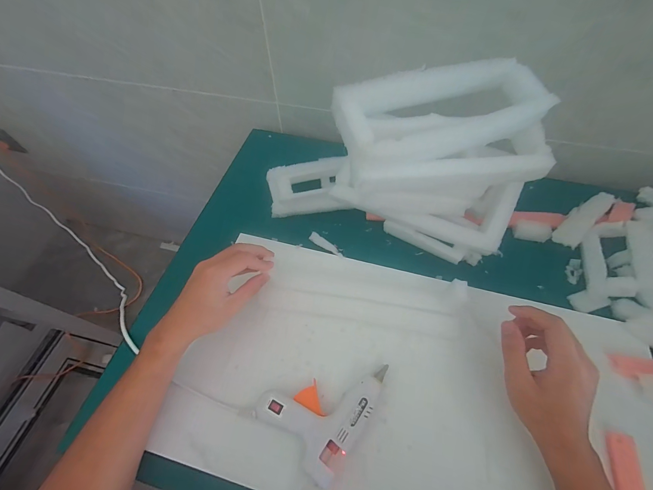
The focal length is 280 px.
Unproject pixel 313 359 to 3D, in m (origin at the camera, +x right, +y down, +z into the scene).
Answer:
(-0.017, 0.151, 0.368)

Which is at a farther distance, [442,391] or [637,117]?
[637,117]

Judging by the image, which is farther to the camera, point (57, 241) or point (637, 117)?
point (57, 241)

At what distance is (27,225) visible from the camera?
49.18 inches

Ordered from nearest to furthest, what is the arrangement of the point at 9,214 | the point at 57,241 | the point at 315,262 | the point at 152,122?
the point at 315,262 → the point at 152,122 → the point at 9,214 → the point at 57,241

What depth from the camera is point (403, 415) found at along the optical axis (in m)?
0.342

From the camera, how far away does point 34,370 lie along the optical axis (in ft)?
3.336

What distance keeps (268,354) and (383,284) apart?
185 millimetres

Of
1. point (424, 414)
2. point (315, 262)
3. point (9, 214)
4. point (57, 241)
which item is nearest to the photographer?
point (424, 414)

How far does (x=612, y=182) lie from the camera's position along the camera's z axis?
1.832ft

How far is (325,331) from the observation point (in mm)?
390

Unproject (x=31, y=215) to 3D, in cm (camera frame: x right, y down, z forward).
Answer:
(-132.6, -13.4, 126.1)

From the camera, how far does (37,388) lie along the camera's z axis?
1.026 meters

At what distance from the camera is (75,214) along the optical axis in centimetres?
121.8

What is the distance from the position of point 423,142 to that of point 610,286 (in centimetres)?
35.1

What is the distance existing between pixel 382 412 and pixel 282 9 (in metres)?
0.605

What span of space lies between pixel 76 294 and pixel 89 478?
1.497 meters

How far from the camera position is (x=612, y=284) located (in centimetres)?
39.4

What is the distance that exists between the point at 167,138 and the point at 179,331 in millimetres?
663

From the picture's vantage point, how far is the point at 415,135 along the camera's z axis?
301 millimetres

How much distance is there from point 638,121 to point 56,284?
202.0cm

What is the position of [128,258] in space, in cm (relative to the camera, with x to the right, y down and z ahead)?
(-97.8, 6.7, 138.6)

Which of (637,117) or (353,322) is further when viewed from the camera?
(637,117)
